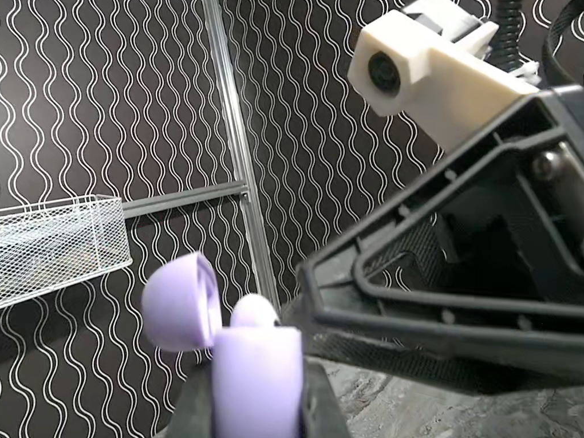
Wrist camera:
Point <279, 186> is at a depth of 101.5 cm.
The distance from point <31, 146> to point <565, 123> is 76.6 cm.
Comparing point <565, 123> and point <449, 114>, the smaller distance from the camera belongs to point <565, 123>.
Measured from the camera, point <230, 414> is 8.0 cm away.
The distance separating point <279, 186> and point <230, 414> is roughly 94.4 cm.
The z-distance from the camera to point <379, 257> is 10.4 cm.
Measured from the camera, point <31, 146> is 64.1 cm away.
